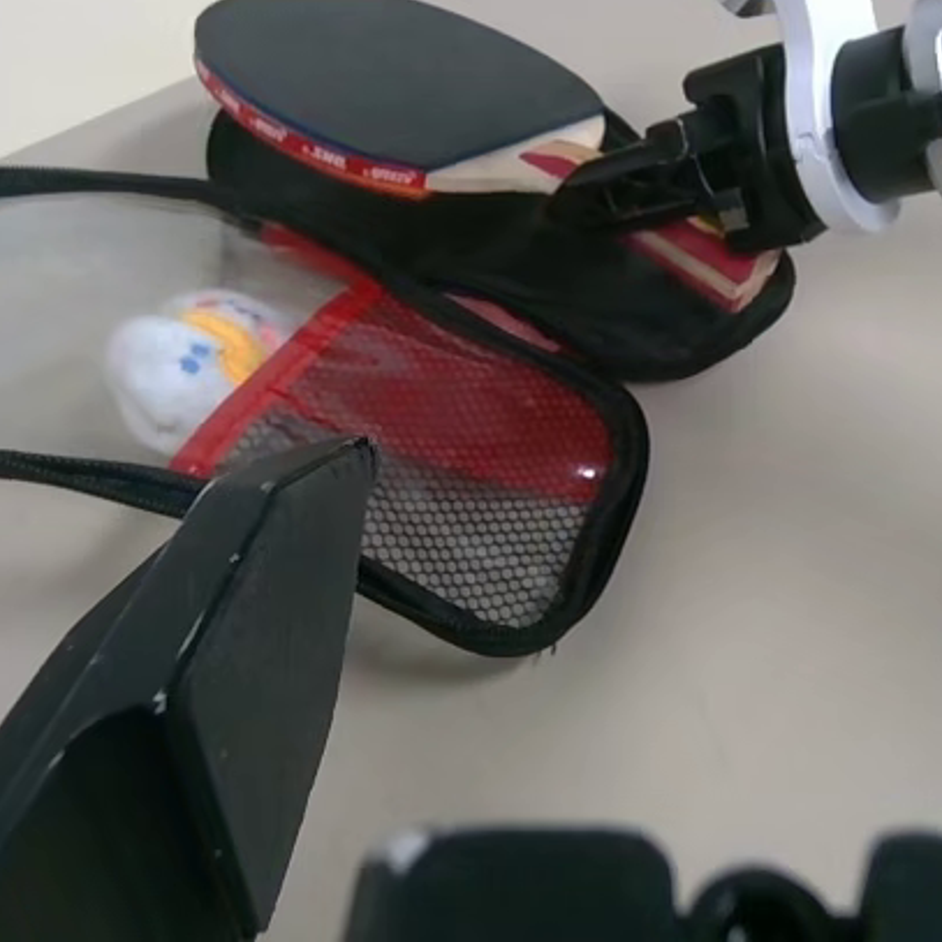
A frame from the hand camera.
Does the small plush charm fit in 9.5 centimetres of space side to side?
yes

